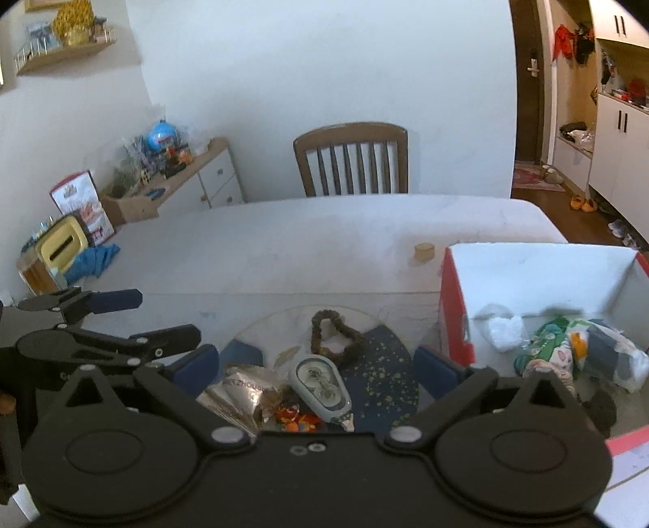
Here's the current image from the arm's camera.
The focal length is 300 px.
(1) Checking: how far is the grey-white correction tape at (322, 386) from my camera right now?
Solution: 291 mm
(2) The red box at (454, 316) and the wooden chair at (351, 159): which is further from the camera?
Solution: The wooden chair
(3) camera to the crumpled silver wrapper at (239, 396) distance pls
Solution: 263 mm
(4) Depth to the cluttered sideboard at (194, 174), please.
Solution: 1010 mm
